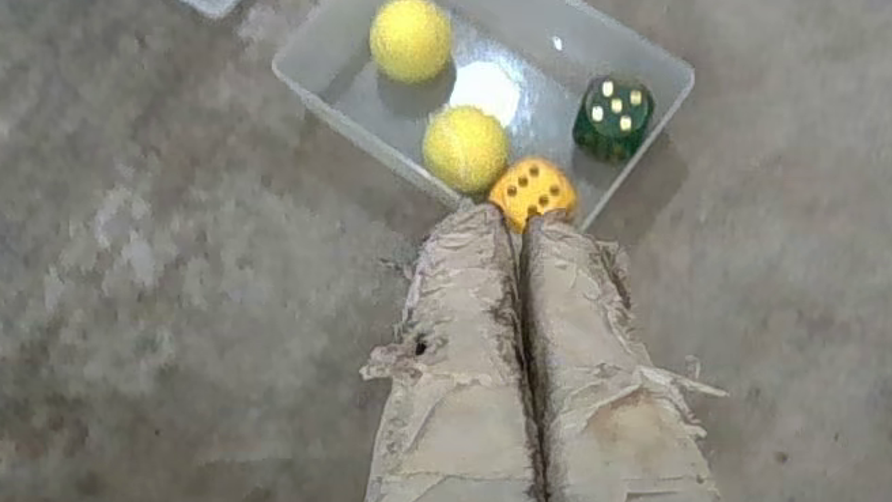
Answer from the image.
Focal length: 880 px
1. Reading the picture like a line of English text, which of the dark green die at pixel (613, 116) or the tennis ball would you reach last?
the dark green die
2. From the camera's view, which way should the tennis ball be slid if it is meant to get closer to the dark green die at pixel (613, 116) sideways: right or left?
right
